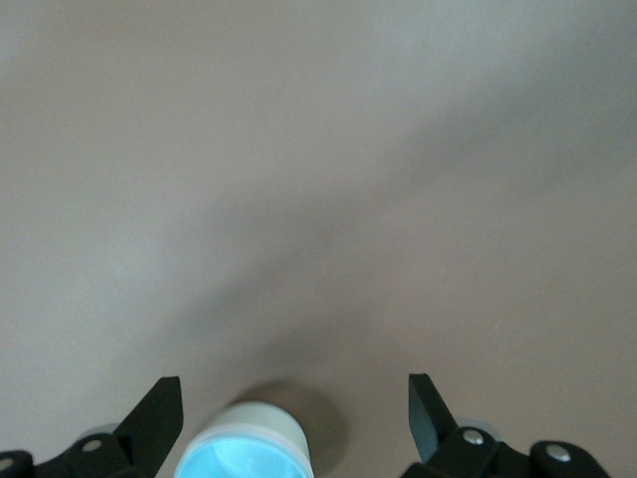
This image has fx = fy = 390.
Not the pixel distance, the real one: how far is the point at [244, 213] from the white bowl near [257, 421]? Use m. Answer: The distance is about 0.176 meters.
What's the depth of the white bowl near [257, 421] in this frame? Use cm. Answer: Approximately 32.4 centimeters.
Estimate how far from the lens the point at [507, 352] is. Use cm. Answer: Looks like 33.3 centimeters.
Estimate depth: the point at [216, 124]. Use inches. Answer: Depth: 11.7 inches.
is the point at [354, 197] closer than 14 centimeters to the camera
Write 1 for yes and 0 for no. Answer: 0
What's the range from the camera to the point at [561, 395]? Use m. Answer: Looks like 0.340 meters.
